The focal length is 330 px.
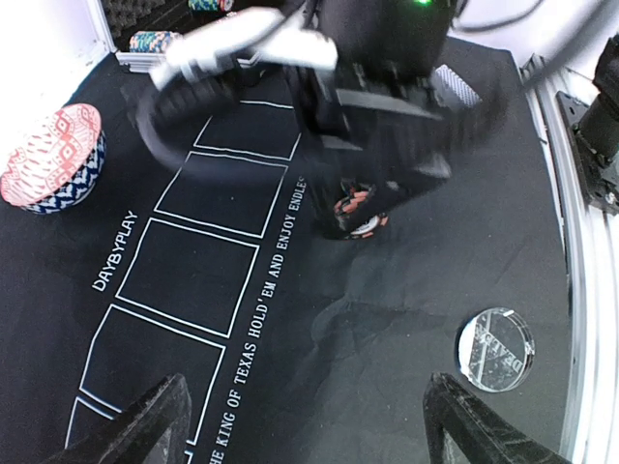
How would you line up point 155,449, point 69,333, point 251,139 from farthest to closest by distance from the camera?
point 251,139
point 69,333
point 155,449

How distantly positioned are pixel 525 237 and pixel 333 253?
168mm

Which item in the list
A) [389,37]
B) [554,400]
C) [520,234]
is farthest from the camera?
[520,234]

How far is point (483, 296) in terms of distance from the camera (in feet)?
0.709

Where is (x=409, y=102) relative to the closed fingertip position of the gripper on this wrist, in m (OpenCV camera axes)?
(0.038, -0.098, 0.018)

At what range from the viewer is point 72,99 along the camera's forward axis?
0.346 metres

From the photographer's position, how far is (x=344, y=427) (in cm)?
17.7

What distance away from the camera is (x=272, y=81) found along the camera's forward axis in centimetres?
33.7

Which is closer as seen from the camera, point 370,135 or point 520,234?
point 370,135

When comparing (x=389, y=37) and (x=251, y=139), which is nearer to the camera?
(x=389, y=37)

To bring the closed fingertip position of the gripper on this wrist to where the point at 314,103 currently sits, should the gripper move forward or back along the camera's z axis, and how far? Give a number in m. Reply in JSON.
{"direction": "forward", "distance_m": 0.024}

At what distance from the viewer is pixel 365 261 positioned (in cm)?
23.2

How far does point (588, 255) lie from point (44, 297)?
0.487m

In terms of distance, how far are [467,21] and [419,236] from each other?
0.411 meters

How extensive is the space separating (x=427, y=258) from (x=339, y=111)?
16.3 cm

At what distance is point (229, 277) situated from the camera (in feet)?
0.744

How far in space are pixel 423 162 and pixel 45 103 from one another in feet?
1.654

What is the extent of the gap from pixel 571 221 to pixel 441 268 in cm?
17.3

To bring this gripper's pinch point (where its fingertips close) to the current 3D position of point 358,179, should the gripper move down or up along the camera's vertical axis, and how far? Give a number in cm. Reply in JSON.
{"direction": "up", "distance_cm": 7.1}

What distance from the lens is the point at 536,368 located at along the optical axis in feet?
0.609

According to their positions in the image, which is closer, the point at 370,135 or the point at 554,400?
the point at 370,135

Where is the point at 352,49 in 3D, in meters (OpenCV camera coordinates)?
(0.017, -0.067, 0.112)

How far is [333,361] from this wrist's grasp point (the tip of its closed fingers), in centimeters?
11.1

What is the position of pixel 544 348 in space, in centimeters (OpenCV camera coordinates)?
(17.8, 9.1, 19.2)

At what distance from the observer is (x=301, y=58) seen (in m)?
0.109

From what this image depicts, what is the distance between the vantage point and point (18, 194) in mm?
218

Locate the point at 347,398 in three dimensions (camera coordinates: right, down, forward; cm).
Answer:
(2.6, 10.7, 18.6)
